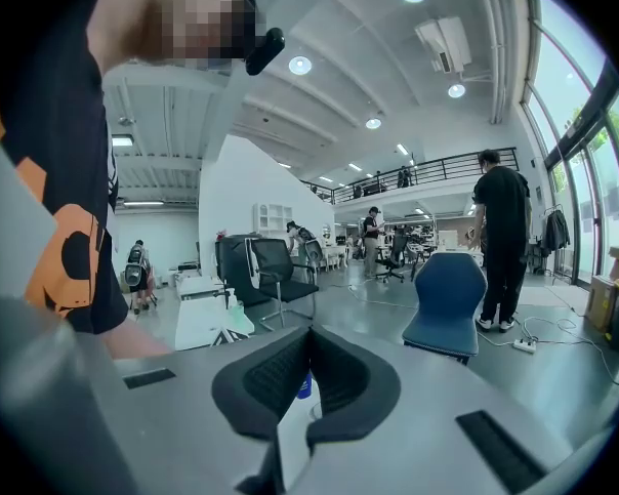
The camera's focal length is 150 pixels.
> Tell me the distance from the viewpoint to pixel <245, 128>.
(A) 9.8 metres
(B) 4.9 metres
(C) 19.5 metres
(B) 4.9 metres
> Which is at a greater distance from the camera, pixel <327, 287> or pixel <312, 165>?
(A) pixel <327, 287>
(B) pixel <312, 165>
(B) pixel <312, 165>
> What's the distance from my viewpoint to pixel <288, 263>?
(A) 0.6 metres
(B) 1.9 metres
(C) 3.2 metres
(D) 1.1 metres
(B) 1.9 metres
> Let me know the depth of pixel <249, 286>.
(A) 2.2 metres
(B) 3.3 metres
(C) 1.4 metres
(A) 2.2 metres
> How far from the camera would you say pixel <273, 241> is?
(A) 1.0 metres
(B) 1.9 metres
(C) 0.5 metres
(D) 0.3 metres
(B) 1.9 metres
> Is the camera more than 1 metre away from pixel <179, 164>?
(A) Yes
(B) No
(A) Yes
> What's the 3D distance pixel <273, 241> to pixel <327, 287>?
(A) 1.6 metres
(B) 3.4 metres
(A) 1.6 metres
